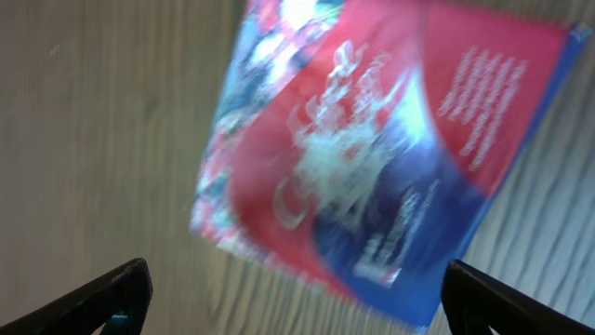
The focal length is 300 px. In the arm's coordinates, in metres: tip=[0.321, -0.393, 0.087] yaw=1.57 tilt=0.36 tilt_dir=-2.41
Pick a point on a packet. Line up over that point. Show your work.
Packet: pixel (387, 96)
Spot straight below the gripper: (317, 229)
Error right in the picture ~ 0.027 m
Error up in the picture ~ 0.057 m
Picture right, in the arm's axes = (cos(yaw), sin(yaw)) = (cos(1.57), sin(1.57)) = (0.001, 1.000)
Picture up, in the arm's axes = (-sin(yaw), cos(yaw)) = (-1.000, 0.001)
Move = error right * picture right + error up * picture up = 0.027 * (0.001, 1.000) + 0.057 * (-1.000, 0.001) = (-0.057, 0.027) m
New position = tip + move = (0.321, -0.393) + (-0.057, 0.027) = (0.264, -0.366) m
Distance to move = sqrt((-0.057)**2 + 0.027**2) = 0.063 m
Lined up already (within 0.02 m)? 0.063 >= 0.02, so no
